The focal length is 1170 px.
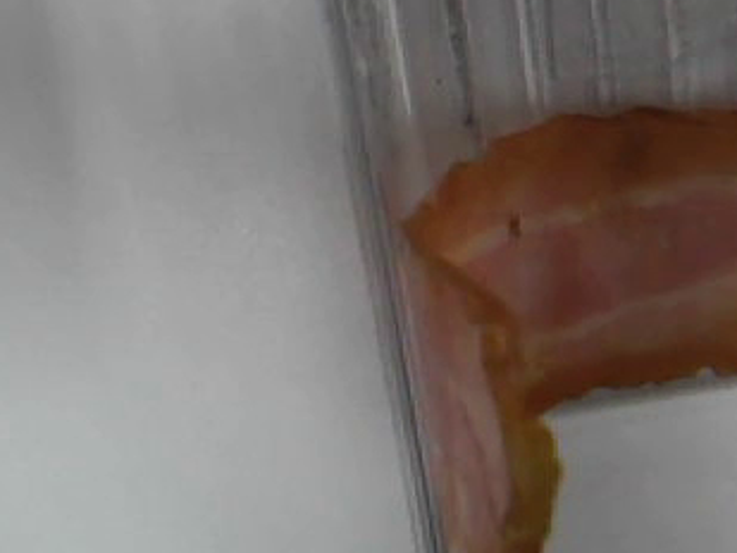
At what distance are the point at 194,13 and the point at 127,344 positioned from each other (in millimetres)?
54

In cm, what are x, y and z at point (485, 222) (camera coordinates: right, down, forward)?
(1.7, -0.8, 17.2)

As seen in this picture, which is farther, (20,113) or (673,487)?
(673,487)

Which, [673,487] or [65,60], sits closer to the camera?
[65,60]

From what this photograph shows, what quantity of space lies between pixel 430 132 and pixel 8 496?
91mm

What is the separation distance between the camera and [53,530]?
199mm

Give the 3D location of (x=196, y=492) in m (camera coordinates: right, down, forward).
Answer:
(-0.028, 0.035, 0.198)

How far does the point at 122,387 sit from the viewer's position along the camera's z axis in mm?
191

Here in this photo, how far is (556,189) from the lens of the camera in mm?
175

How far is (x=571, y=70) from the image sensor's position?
0.17 meters

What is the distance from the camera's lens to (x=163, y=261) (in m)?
0.18

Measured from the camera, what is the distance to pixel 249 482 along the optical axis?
0.20 m

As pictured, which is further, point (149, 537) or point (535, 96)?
point (149, 537)

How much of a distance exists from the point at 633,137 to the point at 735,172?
0.02 metres

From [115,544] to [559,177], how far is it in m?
0.10

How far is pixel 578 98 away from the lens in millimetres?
176

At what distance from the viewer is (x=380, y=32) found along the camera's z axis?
17.2 centimetres

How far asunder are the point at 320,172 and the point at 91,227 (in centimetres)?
3.6

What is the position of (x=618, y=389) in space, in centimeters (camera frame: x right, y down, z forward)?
(4.1, 1.8, 19.4)

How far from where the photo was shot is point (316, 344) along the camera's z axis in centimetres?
18.9

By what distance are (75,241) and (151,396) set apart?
2.8 cm
